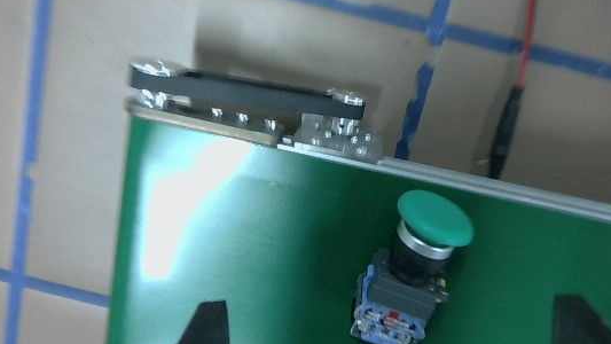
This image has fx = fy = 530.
<question>Left/right offset of the green button with respect to the end effector? Reply in plain English.</question>
<answer>Maybe 0.027 m to the right.</answer>
<question>Determine if the end effector, advanced 0.23 m along its pointing direction, would still be short of the green button. Reply YES or NO.</question>
<answer>NO</answer>
